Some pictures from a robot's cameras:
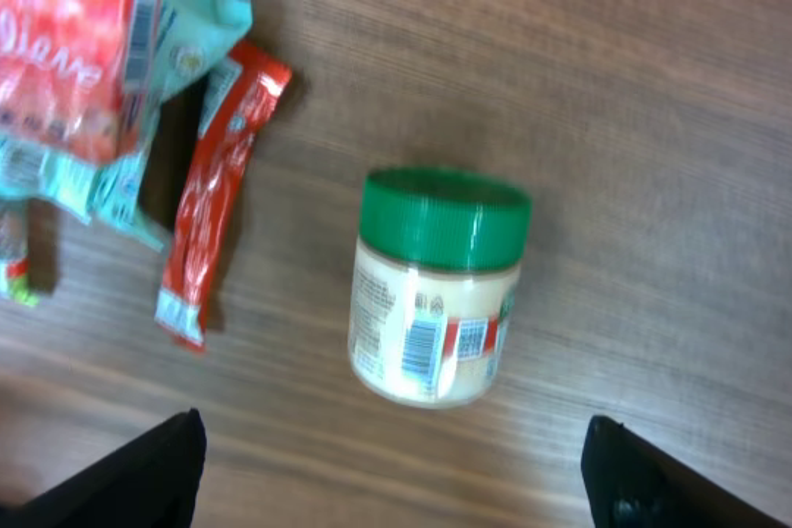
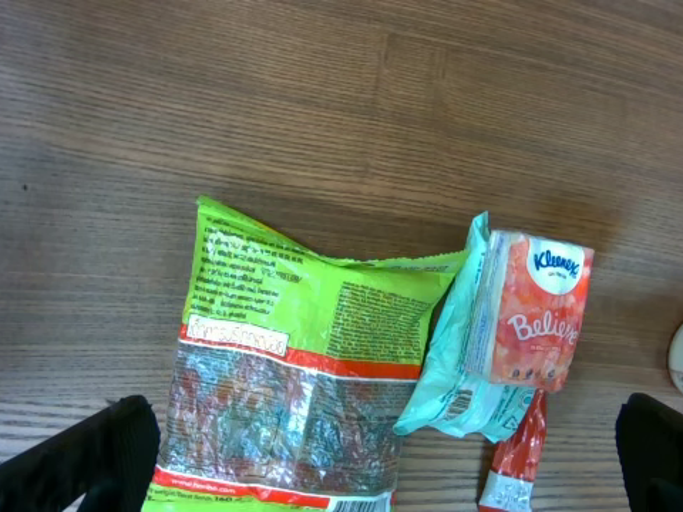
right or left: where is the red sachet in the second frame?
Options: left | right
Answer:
right
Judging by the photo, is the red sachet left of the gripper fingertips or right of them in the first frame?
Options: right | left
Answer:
left
